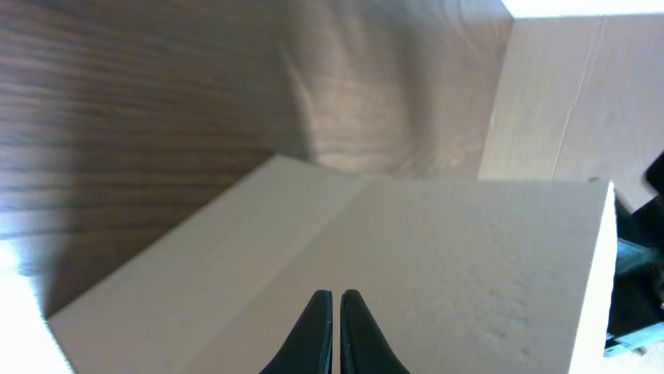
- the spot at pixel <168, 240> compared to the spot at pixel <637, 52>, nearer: spot at pixel <168, 240>
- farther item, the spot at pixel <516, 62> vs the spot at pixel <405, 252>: spot at pixel <516, 62>
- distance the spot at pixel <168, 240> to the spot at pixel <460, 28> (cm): 57
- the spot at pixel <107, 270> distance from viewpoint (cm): 21
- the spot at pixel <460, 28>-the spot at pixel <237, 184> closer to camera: spot at pixel <237, 184>
